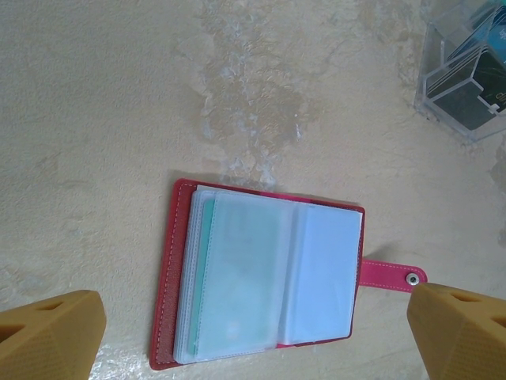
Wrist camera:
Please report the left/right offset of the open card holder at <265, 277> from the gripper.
0.008 m right
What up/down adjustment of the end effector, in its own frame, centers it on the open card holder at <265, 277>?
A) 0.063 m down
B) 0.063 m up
A
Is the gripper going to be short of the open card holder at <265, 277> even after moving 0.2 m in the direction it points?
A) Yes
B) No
B
